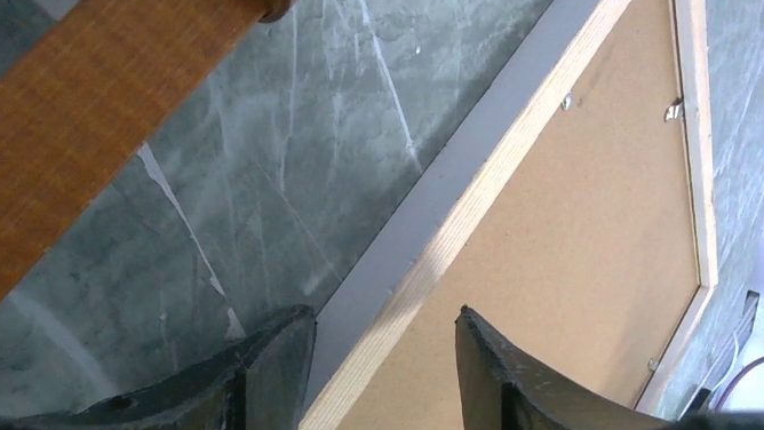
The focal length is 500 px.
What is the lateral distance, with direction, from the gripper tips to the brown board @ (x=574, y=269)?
0.097m right.
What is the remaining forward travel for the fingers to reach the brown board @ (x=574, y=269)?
Roughly 0.079m.
